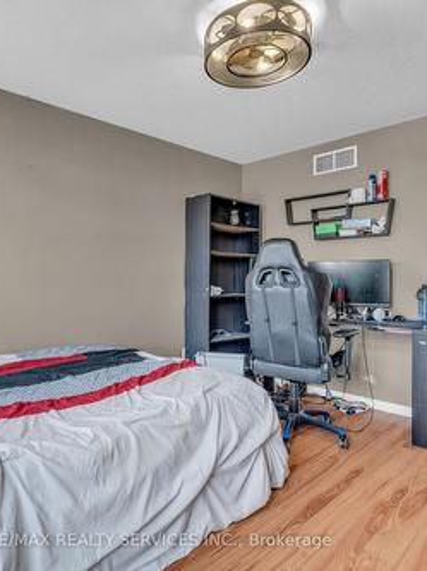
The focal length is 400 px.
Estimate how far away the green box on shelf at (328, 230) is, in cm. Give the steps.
Endpoints: (313, 228), (340, 226)
Physical span ≈ 25.3 cm
Span in the image = √((340 - 313)² + (228 - 226)²) = 27 px
Depth = focal length × physical span / span in the image = 400 × 25.3 / 27 = 374.8 cm
